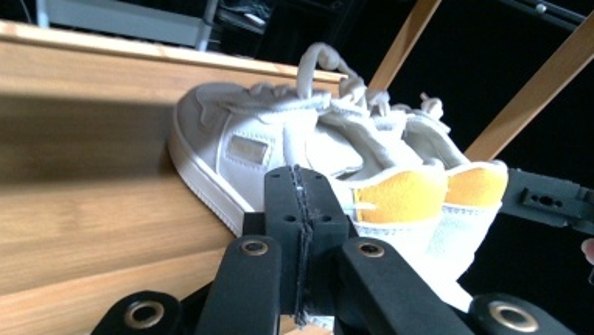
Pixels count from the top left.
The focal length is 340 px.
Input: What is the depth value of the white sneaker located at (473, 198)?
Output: 14.1 cm
